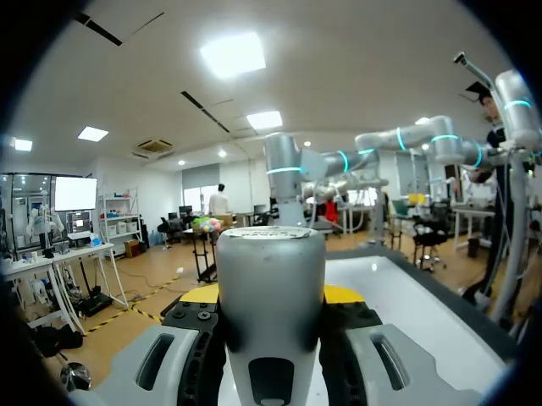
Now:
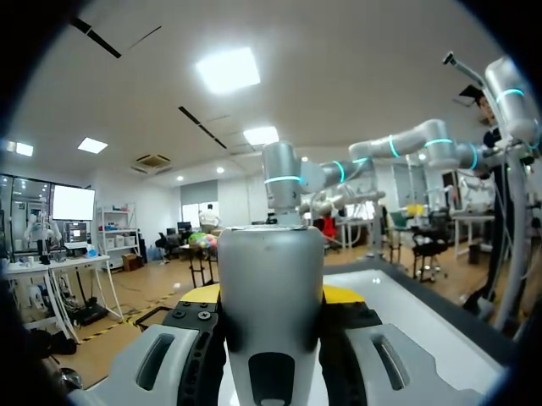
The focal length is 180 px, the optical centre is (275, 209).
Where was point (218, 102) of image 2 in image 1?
[221, 87]
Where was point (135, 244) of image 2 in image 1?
[138, 230]
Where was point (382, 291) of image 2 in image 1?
[387, 277]
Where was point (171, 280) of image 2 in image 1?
[174, 265]
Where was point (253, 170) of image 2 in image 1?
[256, 153]
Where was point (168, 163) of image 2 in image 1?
[170, 148]
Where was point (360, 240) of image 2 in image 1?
[362, 226]
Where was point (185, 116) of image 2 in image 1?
[187, 100]
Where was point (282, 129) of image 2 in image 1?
[286, 114]
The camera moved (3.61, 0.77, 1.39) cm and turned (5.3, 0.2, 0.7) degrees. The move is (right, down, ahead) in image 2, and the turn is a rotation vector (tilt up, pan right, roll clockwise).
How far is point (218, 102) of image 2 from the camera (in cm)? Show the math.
In image 1: (221, 87)
Lens distortion: too large to triangulate
Estimated depth ≈ 206.0 cm
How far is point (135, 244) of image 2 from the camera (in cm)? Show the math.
In image 1: (138, 230)
Lens distortion: too large to triangulate
Estimated depth ≈ 358.2 cm
